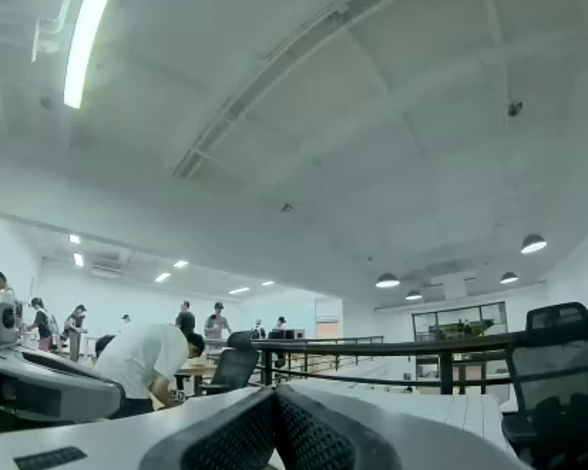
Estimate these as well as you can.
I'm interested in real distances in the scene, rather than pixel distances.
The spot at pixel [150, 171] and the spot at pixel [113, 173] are 0.53 m apart.
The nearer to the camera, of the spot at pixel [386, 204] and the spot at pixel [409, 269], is the spot at pixel [386, 204].
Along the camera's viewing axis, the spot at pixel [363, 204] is 4.17 m out.
